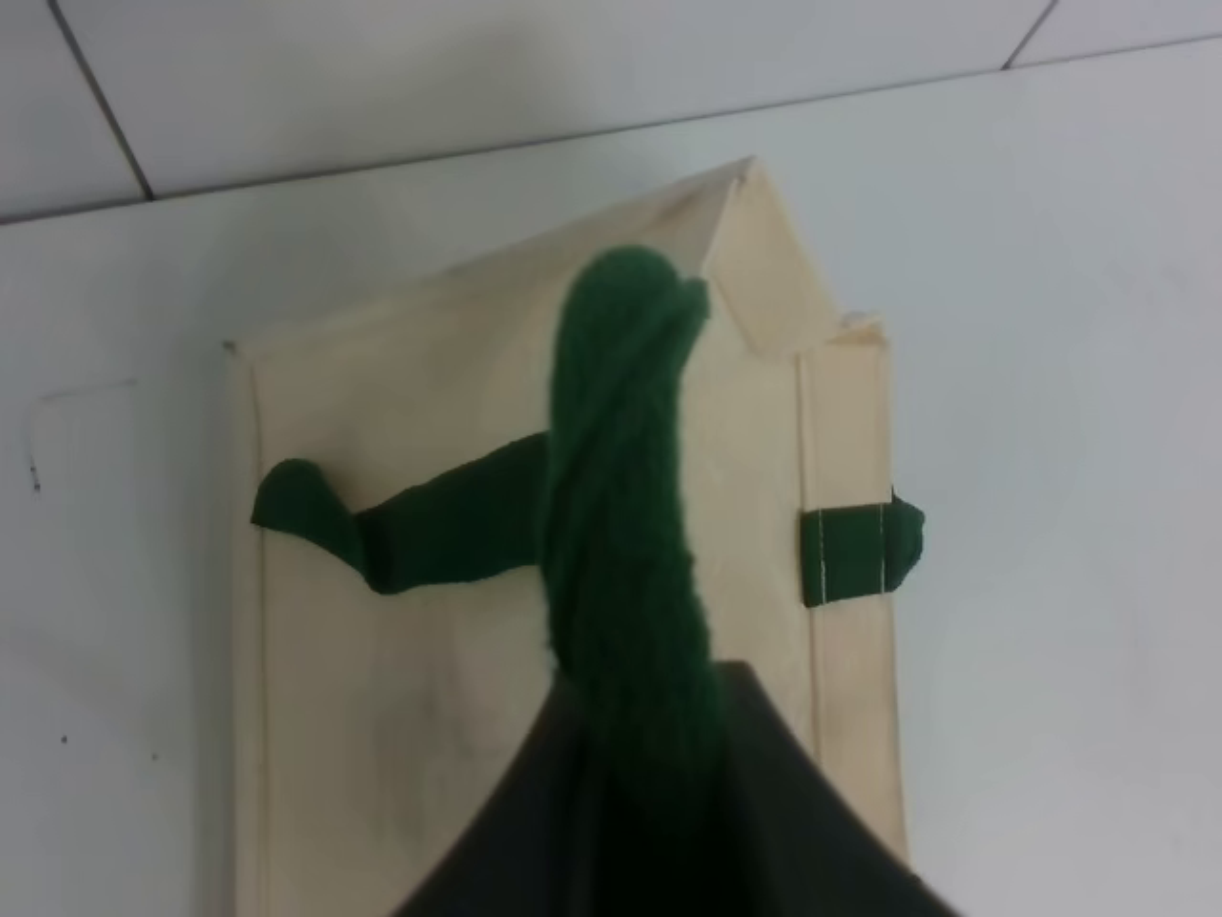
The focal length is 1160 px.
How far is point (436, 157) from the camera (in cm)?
54.3
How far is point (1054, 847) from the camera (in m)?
0.488
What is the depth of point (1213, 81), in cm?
59.4
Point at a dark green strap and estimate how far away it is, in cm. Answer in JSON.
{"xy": [860, 549], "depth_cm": 49.6}
